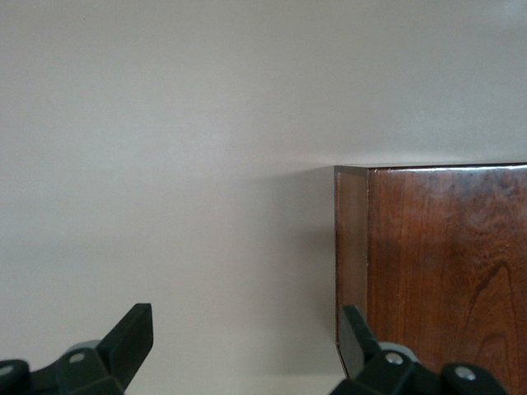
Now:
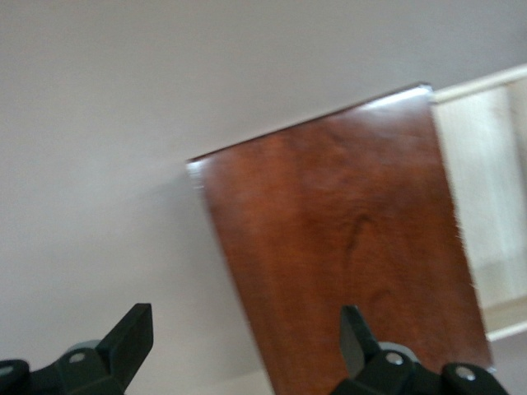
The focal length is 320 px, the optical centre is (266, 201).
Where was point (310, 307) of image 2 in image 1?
[428, 330]
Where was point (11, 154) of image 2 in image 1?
[142, 108]
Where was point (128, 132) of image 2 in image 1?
[257, 120]
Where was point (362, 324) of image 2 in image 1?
on the gripper
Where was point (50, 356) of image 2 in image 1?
[111, 307]
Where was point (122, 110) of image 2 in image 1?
[258, 98]
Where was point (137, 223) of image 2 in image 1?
[236, 205]
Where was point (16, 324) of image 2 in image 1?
[90, 267]
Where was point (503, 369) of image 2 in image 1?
out of view
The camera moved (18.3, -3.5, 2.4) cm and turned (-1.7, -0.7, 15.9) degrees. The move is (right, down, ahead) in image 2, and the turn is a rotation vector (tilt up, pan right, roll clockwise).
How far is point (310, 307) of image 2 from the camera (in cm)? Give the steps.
Same point in image 1: (428, 330)
Lens distortion: small
Corrected for the turn = (428, 330) rotated by (1.7, 0.7, -15.9) degrees = (459, 271)
Disparity in x = 459 - 310 = 149 px
Pixels from centre = 459 - 266 = 193 px
Depth = (focal length · move right - pixels from centre · move ahead) / disparity = (320 · 18.3 - 193 · 2.4) / 149 = (5856 - 463.2) / 149 = 5392.8 / 149 = 36.2 cm
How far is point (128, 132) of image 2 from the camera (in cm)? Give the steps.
Same point in image 1: (257, 120)
Lens distortion: small
Corrected for the turn = (257, 120) rotated by (1.7, 0.7, -15.9) degrees = (237, 115)
Disparity in x = 237 - 128 = 109 px
Pixels from centre = 237 - 266 = -29 px
Depth = (focal length · move right - pixels from centre · move ahead) / disparity = (320 · 18.3 - (-29) · 2.4) / 109 = (5856 - (-69.6)) / 109 = 5925.6 / 109 = 54.4 cm
